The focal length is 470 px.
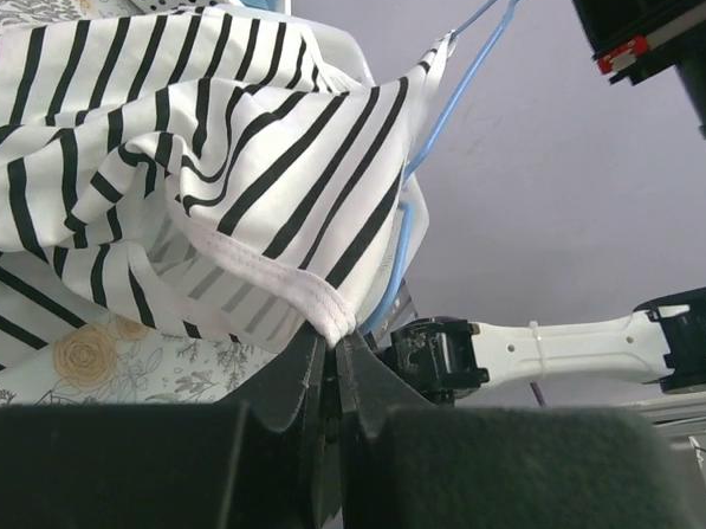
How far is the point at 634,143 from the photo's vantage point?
612mm

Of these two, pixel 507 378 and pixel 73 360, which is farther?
pixel 507 378

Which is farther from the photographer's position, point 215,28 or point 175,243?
point 215,28

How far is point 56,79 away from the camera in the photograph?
197mm

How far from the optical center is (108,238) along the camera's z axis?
0.196 metres

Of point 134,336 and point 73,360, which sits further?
point 134,336

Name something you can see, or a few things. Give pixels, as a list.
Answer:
- light-blue hanger (433,136)

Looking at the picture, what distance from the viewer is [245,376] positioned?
1.264 ft

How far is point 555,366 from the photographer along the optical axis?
1.466 feet

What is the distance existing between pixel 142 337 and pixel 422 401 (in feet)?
0.906

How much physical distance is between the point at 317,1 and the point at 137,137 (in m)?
0.617

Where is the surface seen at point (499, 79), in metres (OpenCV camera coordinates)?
(0.201, -0.254, 0.647)

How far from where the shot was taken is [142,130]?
195 mm

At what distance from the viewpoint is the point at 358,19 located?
686 mm

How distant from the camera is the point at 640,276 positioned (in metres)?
0.651

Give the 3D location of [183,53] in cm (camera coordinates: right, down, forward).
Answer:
(-8.1, -10.1, 21.9)

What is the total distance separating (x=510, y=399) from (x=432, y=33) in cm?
56.8

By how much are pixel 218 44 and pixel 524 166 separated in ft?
1.752
